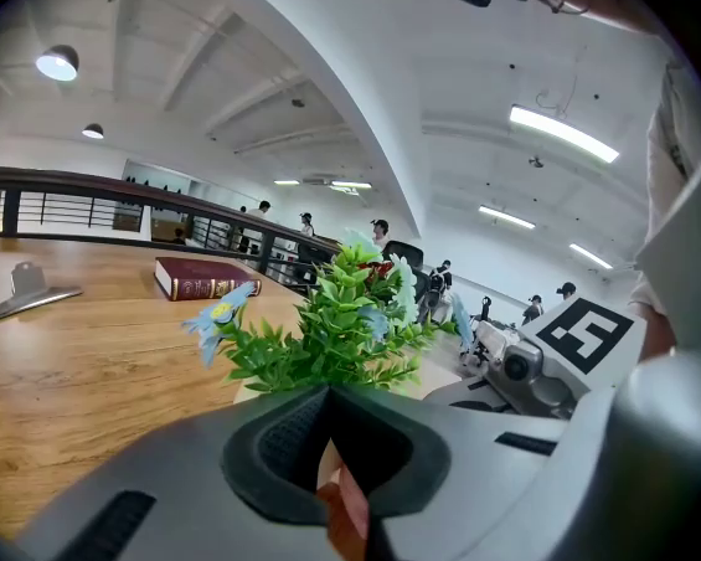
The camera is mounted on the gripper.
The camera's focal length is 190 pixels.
[request] Depth to the book at <202, 278>, please. Answer in cm. A rough figure will do. Leave out the unit.
[reply] 30
[request] Depth to pixel <318, 243>, please. Answer in cm. A rough figure will do. Leave out the unit.
[reply] 142
[request] What is the distance between the camera and pixel <391, 181>, in cm? A rough figure will do. Leave out the unit.
[reply] 237
[request] Pixel <168, 330> — depth, in cm? A rough figure will do. Leave out the unit.
[reply] 18
[request] For this image, determine the depth of pixel <288, 300>. Answer in cm. A rough figure will do. Leave out the unit.
[reply] 50
[request] Between the book at <202, 278> and pixel <285, 442>, what's the distance, in cm? A rough figure will do. Leave out the unit.
[reply] 36
[request] How far does pixel <407, 248> lie from the point of view of this shot, in cm? A rough figure will do. Leave out the unit.
[reply] 133
